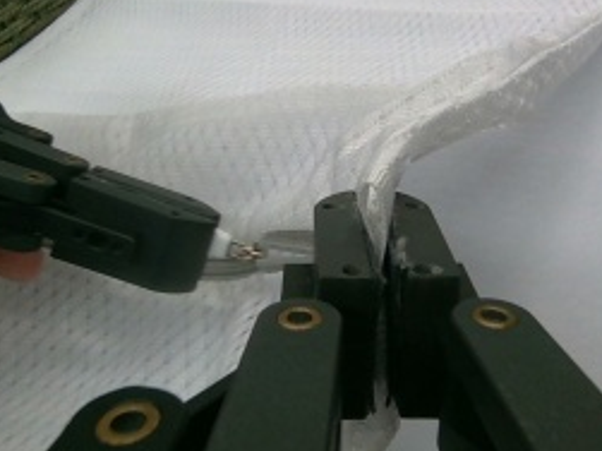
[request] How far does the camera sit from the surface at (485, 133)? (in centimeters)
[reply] 21.1cm
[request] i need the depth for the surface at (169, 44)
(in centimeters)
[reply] 33.5cm
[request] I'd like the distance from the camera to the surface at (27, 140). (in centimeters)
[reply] 16.1cm
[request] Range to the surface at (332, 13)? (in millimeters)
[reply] 312mm
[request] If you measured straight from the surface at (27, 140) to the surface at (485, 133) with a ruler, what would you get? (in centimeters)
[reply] 16.7cm
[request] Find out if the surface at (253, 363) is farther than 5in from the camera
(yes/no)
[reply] no
